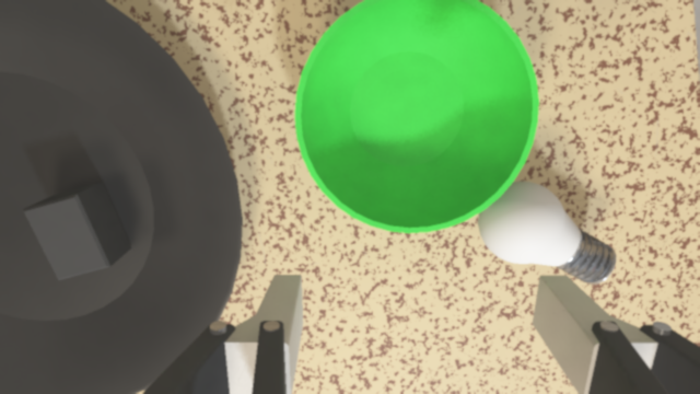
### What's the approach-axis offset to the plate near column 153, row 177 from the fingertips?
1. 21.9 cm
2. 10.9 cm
2.

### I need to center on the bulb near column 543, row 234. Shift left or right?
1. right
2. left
1.

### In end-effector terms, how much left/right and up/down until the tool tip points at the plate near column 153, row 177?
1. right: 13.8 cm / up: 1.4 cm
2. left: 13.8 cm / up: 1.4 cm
2.

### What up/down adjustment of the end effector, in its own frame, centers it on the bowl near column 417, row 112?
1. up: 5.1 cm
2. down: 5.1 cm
1.

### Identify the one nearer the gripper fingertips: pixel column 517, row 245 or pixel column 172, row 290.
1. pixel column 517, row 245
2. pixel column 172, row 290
1.

